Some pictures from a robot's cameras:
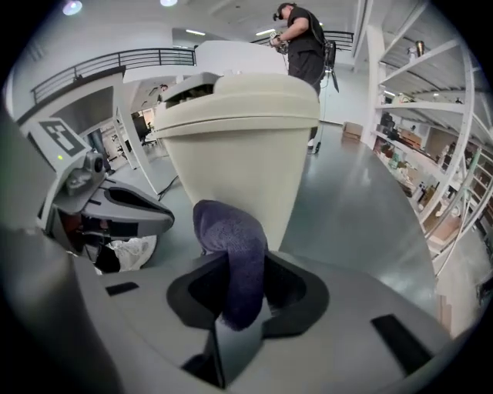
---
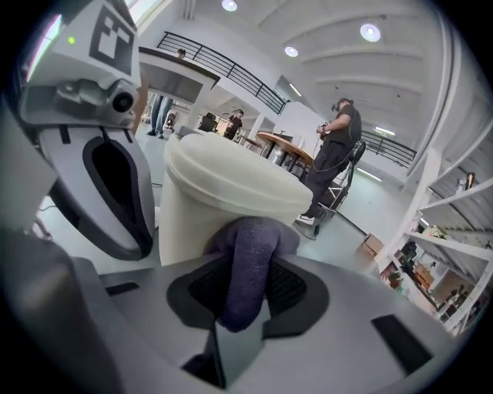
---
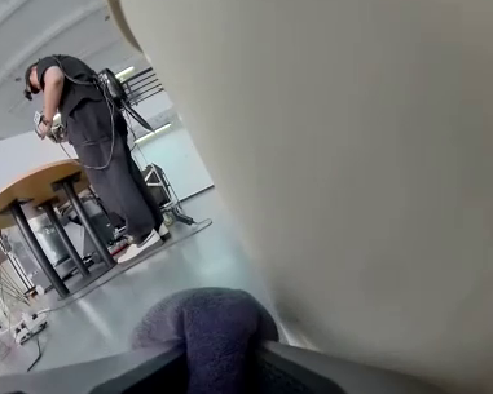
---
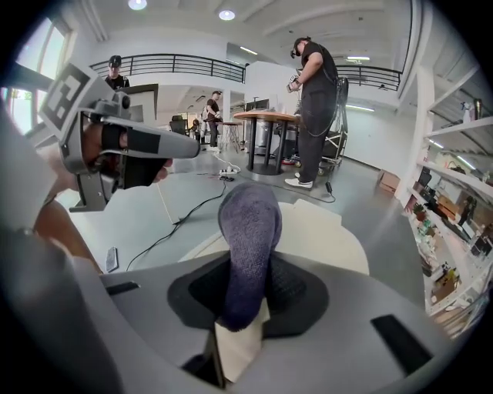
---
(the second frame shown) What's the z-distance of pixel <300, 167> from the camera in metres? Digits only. 2.08
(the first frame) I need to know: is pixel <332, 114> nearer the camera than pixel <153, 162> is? No.
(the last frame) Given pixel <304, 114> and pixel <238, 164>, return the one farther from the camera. pixel <238, 164>
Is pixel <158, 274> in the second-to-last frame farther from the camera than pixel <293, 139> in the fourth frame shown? No.
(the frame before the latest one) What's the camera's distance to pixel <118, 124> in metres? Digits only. 0.99
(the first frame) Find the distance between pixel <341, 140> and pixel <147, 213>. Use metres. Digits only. 2.37
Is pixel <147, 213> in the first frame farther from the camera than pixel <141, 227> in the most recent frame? No.
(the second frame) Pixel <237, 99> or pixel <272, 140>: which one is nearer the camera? pixel <272, 140>
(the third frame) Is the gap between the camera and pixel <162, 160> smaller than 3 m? No.
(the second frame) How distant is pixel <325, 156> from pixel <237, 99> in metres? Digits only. 4.94
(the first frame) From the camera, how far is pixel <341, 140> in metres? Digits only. 1.51
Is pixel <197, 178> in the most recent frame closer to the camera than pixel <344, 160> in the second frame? No.
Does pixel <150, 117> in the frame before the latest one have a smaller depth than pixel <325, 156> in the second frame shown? No.
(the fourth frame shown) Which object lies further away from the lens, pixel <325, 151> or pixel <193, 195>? pixel <325, 151>
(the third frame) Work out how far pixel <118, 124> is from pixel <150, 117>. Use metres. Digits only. 4.03
